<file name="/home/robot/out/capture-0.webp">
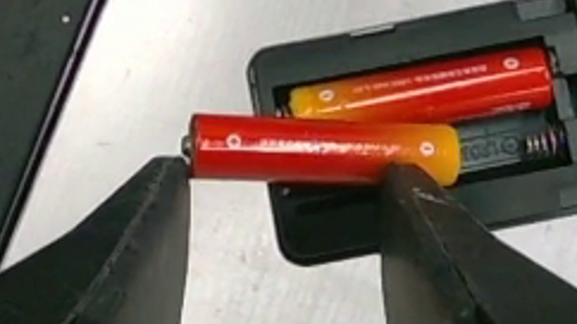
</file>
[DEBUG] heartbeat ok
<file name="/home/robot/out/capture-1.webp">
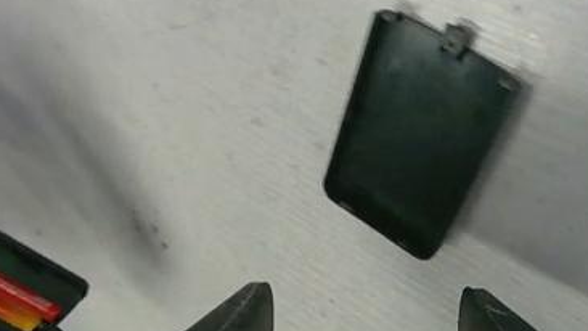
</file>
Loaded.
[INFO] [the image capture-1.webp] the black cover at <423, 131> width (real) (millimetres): 41
